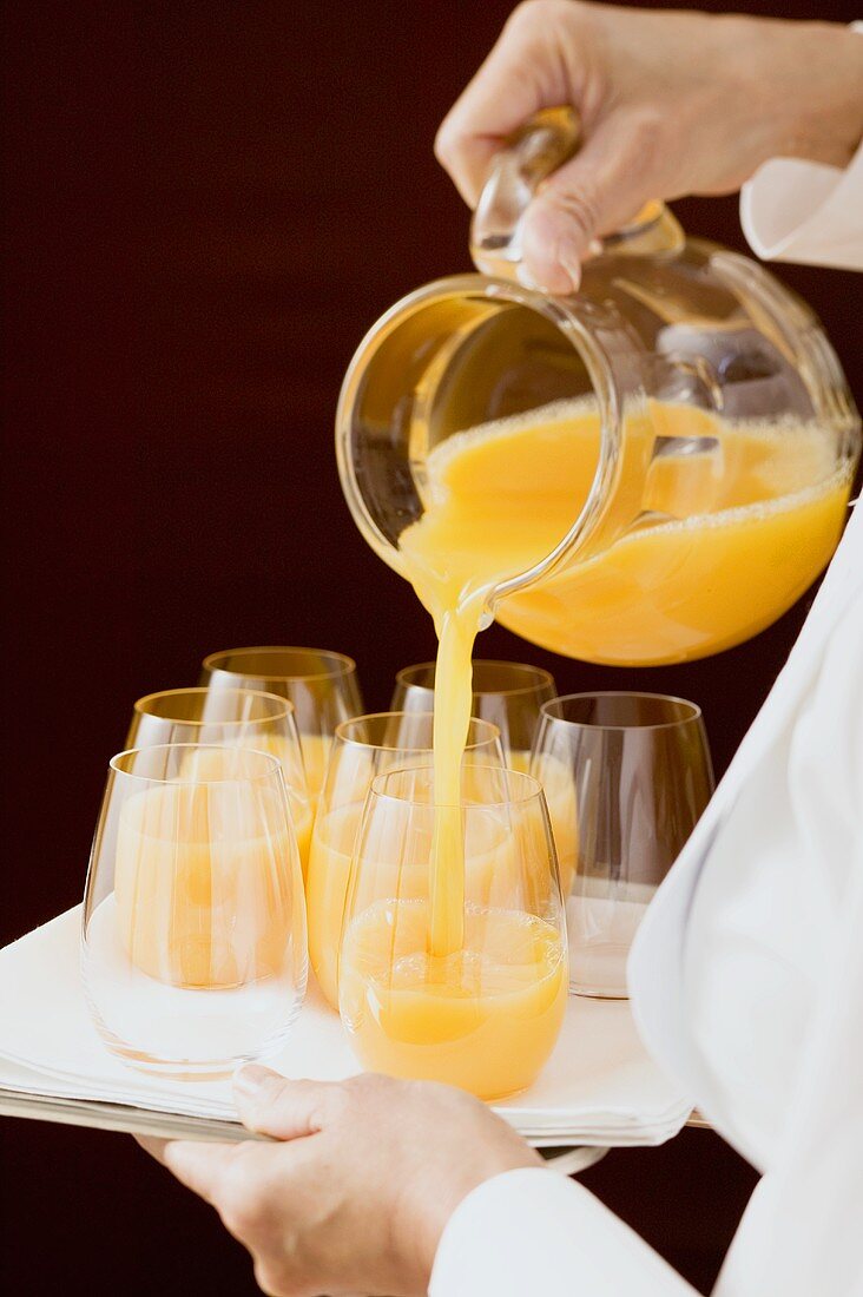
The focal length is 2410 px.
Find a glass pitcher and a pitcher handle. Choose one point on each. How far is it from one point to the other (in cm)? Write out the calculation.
Glass pitcher: pixel (608, 428), depth ≈ 83.2 cm
Pitcher handle: pixel (525, 185), depth ≈ 80.4 cm
Gap in the image plane ≈ 8.4 cm
Depth gap = 83.2 - 80.4 = 2.8 cm
Total distance = √(gap in the image plane² + depth gap²) = √(8.4² + 2.8²) = 8.9 cm
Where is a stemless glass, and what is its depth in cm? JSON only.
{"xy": [485, 943], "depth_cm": 84.3}
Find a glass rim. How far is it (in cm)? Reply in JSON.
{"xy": [499, 803], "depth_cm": 85.2}
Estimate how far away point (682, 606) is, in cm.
89.0
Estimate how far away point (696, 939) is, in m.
0.73
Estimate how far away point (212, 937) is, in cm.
82.8
